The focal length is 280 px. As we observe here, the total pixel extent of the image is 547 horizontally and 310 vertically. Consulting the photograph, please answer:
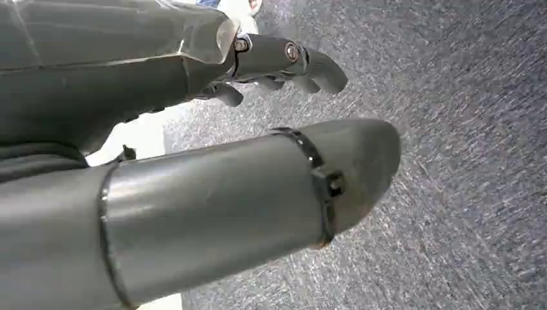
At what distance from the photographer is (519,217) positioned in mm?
479

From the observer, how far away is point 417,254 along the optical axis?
1.912 feet

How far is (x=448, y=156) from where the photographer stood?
0.578m

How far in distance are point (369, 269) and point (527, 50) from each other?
548 millimetres

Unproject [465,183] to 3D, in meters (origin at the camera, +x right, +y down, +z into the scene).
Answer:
(0.375, 0.054, 0.547)

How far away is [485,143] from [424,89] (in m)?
0.180

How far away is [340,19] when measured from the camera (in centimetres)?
86.1

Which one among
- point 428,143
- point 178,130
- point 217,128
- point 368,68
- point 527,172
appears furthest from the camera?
point 178,130

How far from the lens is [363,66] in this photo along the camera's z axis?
77.4 cm

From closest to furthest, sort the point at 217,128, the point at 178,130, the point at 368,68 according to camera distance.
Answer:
1. the point at 368,68
2. the point at 217,128
3. the point at 178,130

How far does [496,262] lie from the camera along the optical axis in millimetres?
488

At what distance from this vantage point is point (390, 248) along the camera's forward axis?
625 millimetres

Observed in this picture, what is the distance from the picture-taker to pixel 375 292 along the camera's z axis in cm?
62.4

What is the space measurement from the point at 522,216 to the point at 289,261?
56.5 centimetres

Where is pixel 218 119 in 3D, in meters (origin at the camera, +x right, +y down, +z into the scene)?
(-0.276, -0.171, 1.294)

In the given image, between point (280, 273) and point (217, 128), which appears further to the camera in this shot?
point (217, 128)

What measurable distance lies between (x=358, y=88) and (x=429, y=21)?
0.739ft

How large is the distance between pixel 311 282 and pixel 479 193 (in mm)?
463

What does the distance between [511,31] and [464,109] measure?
0.167m

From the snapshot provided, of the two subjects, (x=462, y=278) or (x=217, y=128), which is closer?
(x=462, y=278)

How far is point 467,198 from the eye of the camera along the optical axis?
0.538 meters

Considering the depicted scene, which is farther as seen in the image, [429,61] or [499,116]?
[429,61]

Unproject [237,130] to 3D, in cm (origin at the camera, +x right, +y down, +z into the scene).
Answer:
(-16.9, -11.0, 116.4)
